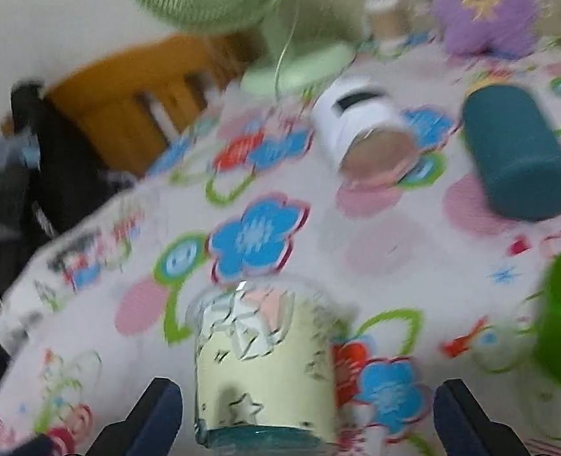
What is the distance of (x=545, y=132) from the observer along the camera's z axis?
20.1 centimetres

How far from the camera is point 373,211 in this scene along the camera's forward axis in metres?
0.28

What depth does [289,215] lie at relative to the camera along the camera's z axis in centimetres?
31.0

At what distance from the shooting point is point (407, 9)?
50.4 cm

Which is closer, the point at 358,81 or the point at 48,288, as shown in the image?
the point at 358,81

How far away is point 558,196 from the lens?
7.76 inches

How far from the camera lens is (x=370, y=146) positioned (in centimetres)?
26.5

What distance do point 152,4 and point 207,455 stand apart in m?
0.49

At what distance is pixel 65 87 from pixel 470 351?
1.01 metres

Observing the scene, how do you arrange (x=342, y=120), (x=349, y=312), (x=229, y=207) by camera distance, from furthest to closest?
1. (x=229, y=207)
2. (x=342, y=120)
3. (x=349, y=312)

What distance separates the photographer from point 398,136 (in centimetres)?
25.9

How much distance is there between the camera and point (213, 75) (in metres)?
0.68

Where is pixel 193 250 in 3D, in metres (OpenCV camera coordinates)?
(-0.073, 0.018, 0.325)

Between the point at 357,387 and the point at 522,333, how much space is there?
0.09 meters

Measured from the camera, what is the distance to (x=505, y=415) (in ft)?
0.48

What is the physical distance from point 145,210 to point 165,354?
20.4 centimetres

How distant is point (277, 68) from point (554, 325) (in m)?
0.48

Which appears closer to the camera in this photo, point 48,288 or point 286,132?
point 286,132

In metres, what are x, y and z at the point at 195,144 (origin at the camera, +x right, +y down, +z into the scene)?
(-0.108, -0.108, 0.488)

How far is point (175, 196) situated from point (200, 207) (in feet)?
0.17

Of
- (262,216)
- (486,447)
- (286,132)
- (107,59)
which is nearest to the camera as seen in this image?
(486,447)

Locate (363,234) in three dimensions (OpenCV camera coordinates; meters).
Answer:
(0.056, 0.004, 0.266)

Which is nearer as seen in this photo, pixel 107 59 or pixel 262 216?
pixel 262 216
